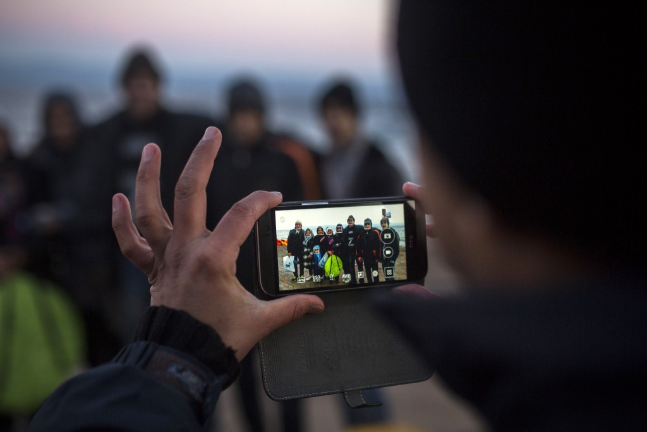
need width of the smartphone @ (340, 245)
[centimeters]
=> About 8.1 cm
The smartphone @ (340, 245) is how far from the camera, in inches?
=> About 34.6 in
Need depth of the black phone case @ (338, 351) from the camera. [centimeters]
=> About 83.8 cm
